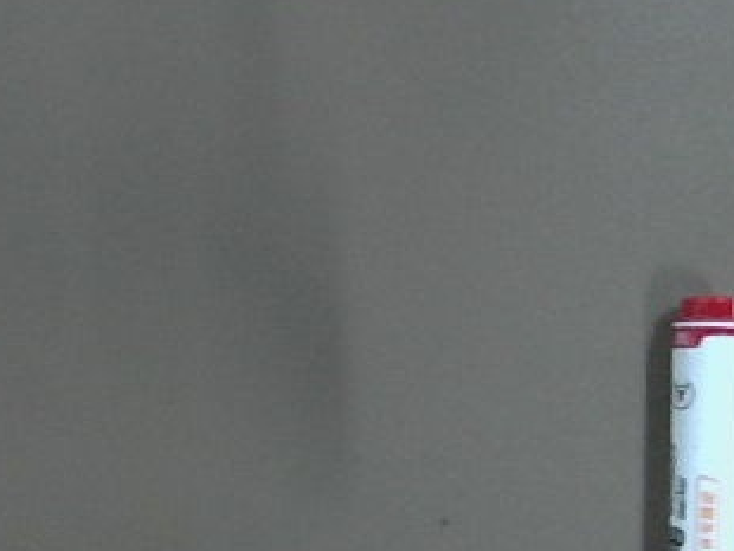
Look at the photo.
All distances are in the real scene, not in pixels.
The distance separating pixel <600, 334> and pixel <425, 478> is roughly 52 millimeters.
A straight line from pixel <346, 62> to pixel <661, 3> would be 75 millimeters long.
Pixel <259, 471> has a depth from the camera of 243 millimeters.
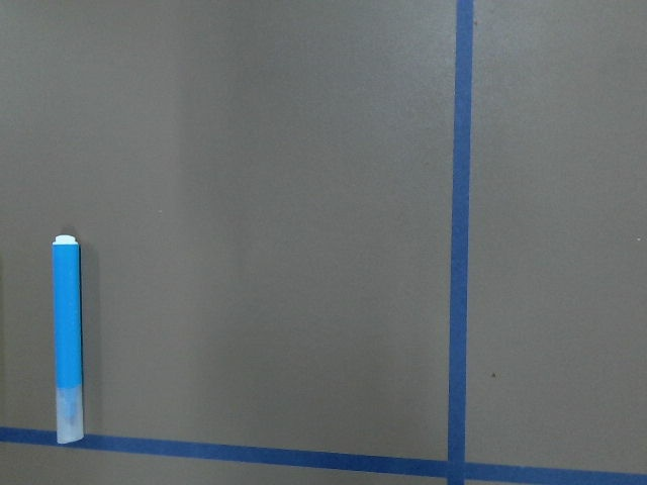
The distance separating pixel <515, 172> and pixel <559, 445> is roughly 162 millimeters.
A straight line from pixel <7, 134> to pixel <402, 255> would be 285 millimeters long.
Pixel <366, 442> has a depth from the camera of 285 millimeters.
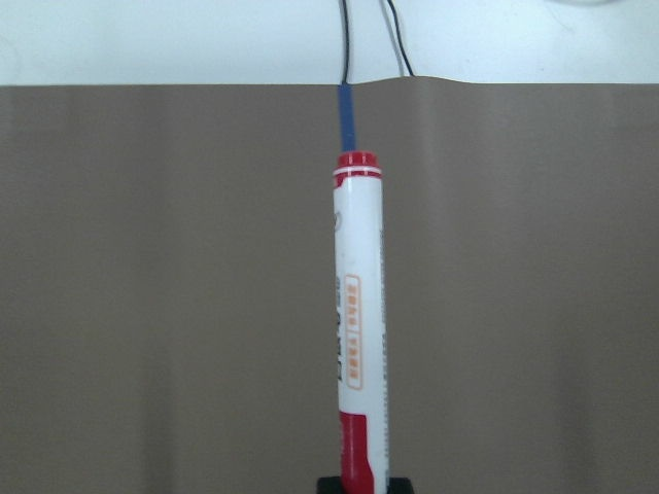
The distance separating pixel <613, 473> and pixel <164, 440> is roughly 302 millimeters.
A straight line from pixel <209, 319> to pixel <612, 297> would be 285 millimeters long.
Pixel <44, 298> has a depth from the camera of 309 millimeters.
